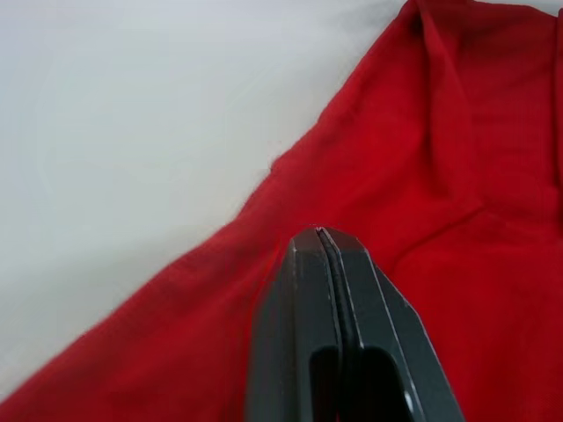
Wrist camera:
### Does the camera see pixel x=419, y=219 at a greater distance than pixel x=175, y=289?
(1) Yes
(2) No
1

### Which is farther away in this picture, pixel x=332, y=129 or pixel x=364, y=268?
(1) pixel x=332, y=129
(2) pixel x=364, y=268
1

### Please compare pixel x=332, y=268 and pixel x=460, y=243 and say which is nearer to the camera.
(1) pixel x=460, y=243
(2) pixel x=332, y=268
2

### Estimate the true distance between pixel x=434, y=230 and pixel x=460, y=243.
10 mm

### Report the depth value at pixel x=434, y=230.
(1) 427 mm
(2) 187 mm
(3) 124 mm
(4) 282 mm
3

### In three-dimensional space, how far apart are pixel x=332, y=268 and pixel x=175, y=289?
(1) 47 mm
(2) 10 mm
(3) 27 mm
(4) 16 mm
1

